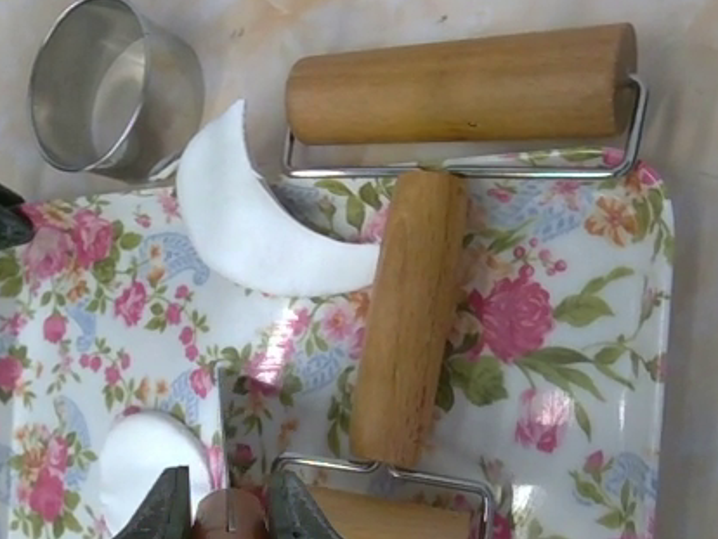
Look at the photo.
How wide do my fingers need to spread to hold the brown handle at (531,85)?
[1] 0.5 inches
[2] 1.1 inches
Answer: [2]
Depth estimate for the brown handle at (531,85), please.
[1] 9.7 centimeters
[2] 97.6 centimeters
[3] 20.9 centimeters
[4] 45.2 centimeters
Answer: [3]
